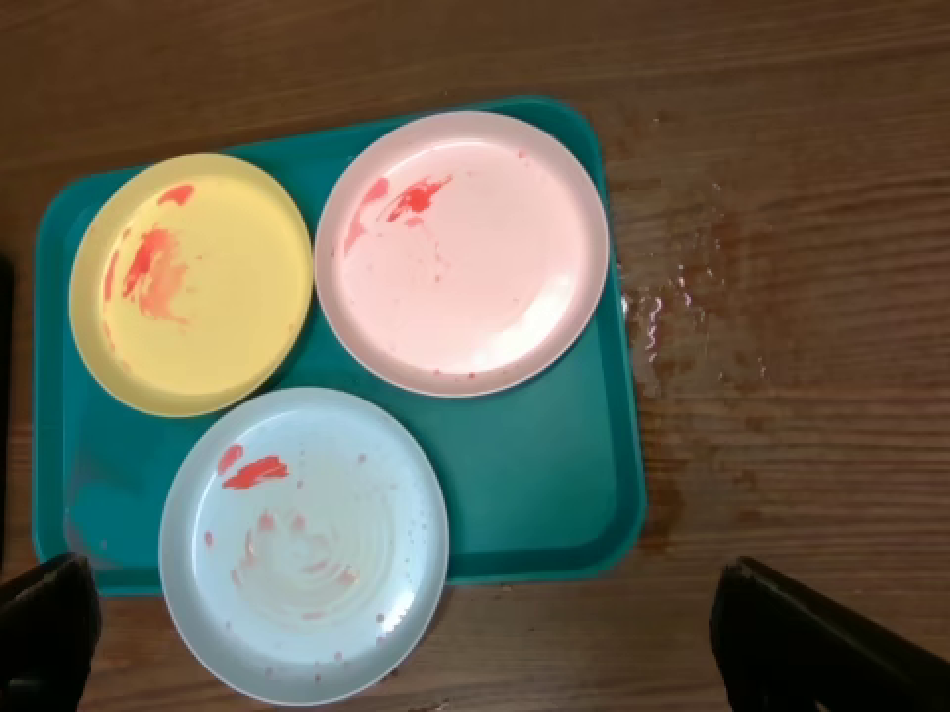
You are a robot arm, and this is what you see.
The fingertips would draw even with the white plate @ (303, 533) after a forward move of 251 mm.
Measured at the fingertips, my distance to the yellow plate @ (190, 285) is 402 mm.
The gripper's remaining advance to be level with the turquoise tray @ (533, 447) is 265 mm.
